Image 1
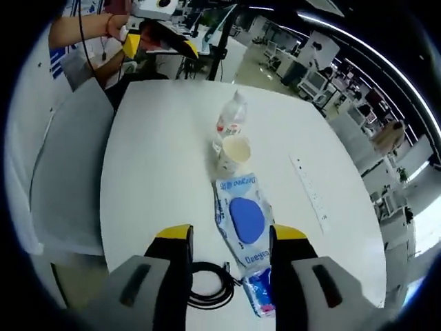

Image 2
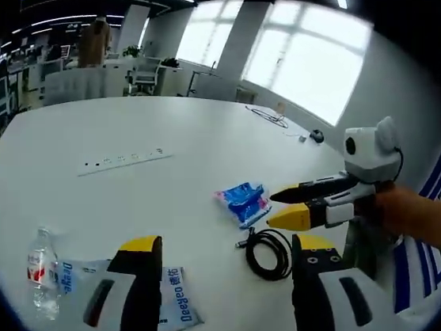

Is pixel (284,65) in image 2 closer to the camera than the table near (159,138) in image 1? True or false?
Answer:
false
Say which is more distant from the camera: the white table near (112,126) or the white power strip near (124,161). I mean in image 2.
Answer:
white table
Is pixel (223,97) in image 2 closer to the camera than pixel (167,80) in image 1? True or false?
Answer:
false
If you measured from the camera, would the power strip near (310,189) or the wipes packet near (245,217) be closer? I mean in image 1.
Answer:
wipes packet
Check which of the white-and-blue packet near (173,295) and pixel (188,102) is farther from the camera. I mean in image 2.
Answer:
pixel (188,102)
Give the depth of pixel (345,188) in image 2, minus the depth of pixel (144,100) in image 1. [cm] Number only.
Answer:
-24.9
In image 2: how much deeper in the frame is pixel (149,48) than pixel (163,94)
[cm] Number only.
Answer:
144.7
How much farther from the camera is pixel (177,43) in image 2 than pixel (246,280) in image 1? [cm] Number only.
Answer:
329.0
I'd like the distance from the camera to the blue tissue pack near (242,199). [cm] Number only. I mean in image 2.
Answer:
39.0
